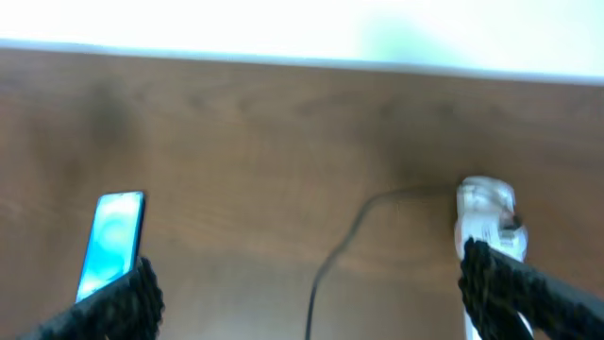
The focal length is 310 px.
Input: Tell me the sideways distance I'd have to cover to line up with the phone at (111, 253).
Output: Something like 27.0 cm left.
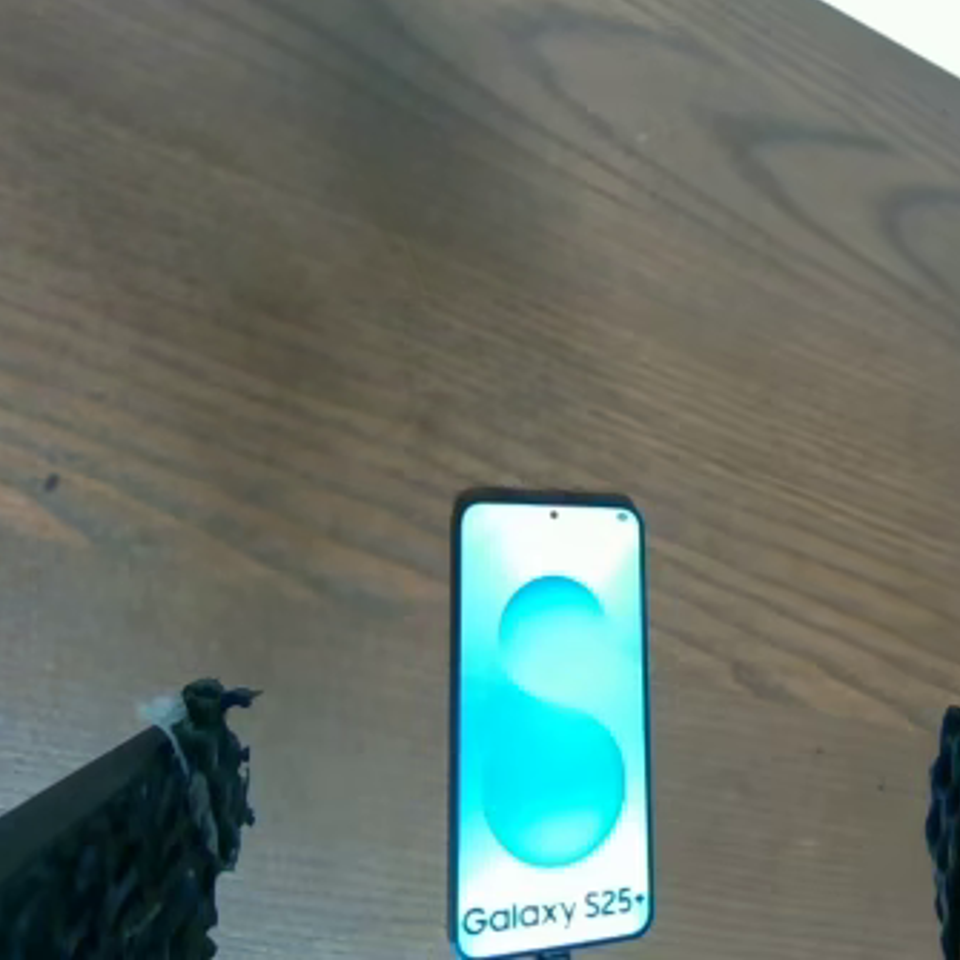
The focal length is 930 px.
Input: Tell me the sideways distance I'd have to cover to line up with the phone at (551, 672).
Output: Something like 1.6 cm left.
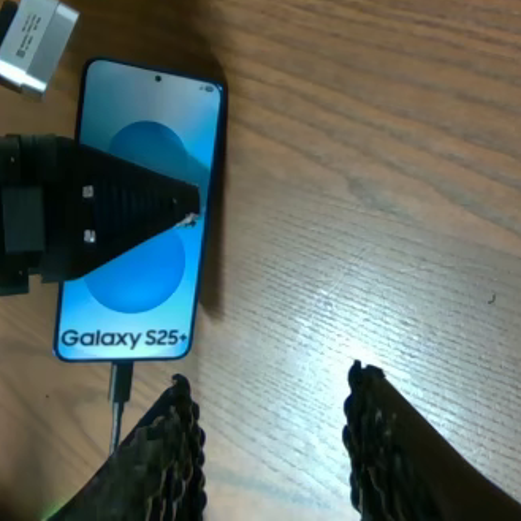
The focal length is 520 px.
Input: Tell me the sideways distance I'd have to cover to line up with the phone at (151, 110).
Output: Something like 5.6 cm left.
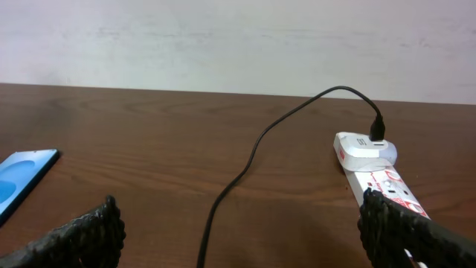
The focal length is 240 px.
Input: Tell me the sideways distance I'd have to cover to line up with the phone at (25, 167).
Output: Something like 32.0 cm left.
